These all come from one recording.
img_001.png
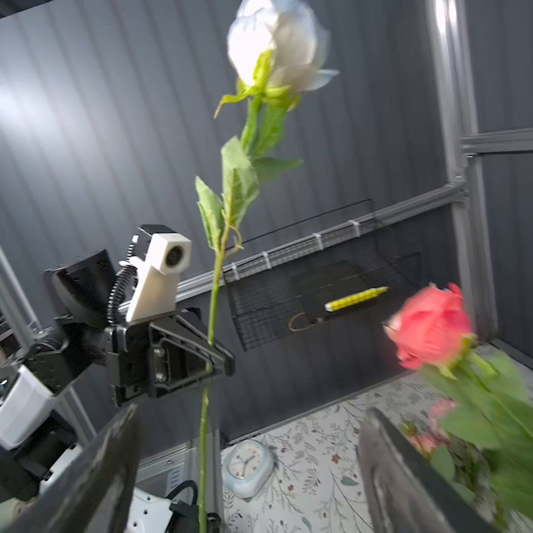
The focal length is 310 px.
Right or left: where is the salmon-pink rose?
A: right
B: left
A: right
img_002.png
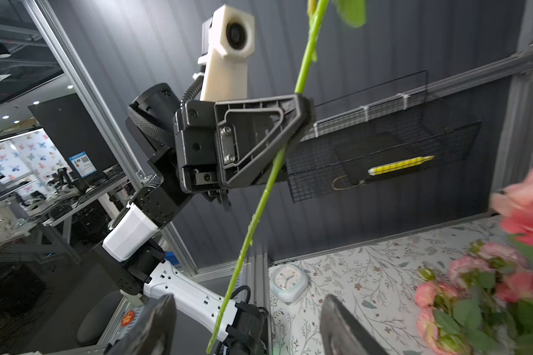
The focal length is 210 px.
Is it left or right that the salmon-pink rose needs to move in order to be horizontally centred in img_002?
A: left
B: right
A: left
